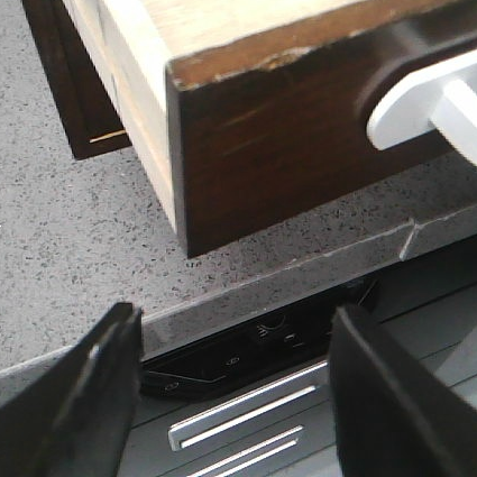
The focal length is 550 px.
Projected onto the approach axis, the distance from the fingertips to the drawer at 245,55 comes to 3 centimeters.
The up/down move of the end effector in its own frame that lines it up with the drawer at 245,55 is 6 centimeters up.
